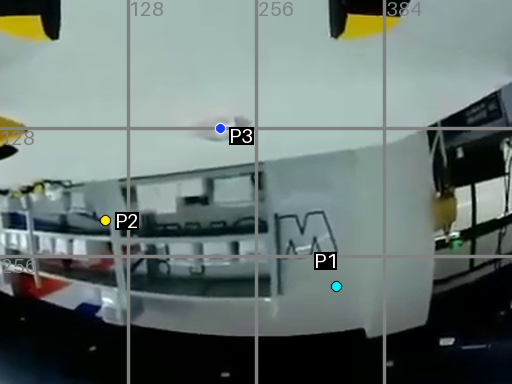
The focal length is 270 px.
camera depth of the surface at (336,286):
2.74m
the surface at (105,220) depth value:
3.07m
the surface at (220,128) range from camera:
0.43m
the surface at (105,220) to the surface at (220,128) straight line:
3.23m
